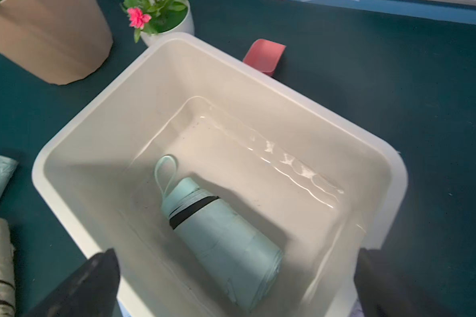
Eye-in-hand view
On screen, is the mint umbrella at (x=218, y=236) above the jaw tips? Yes.
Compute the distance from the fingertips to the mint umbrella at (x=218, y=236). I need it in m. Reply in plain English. From the fingertips, the distance to the mint umbrella at (x=218, y=236) comes to 0.237 metres.
